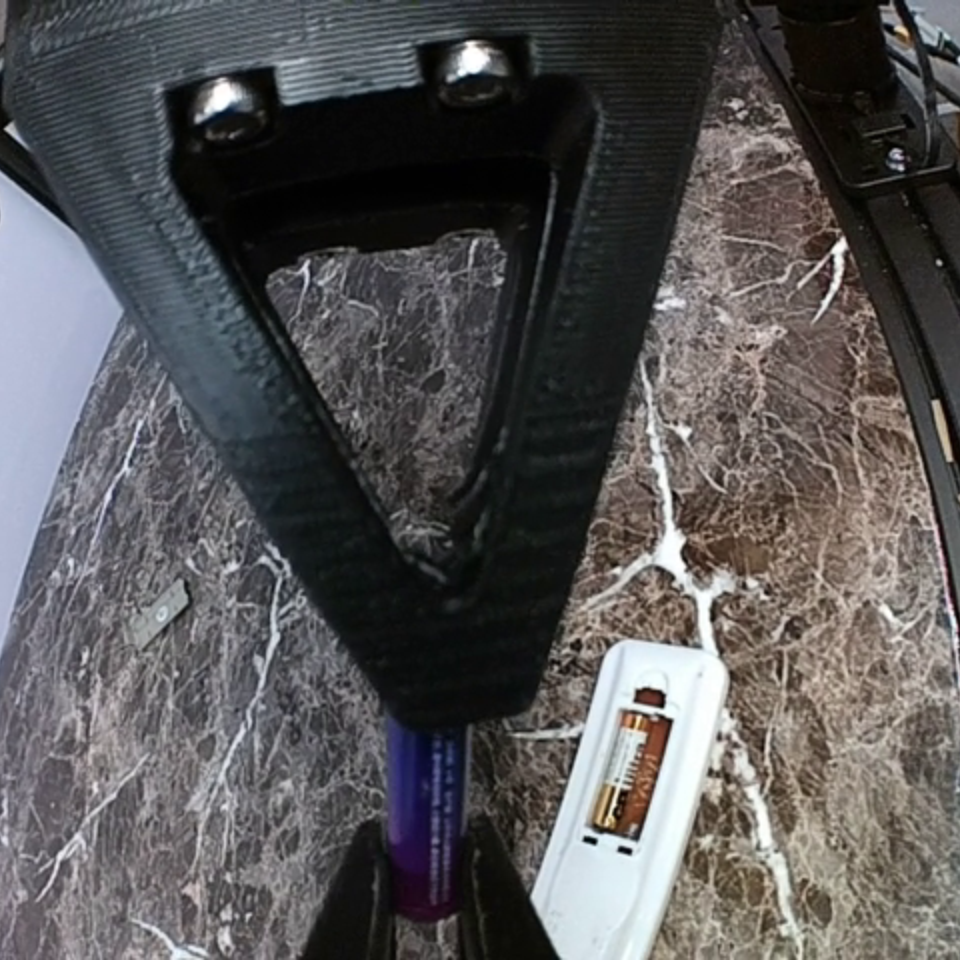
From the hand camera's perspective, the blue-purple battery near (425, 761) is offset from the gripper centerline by 3 cm up.
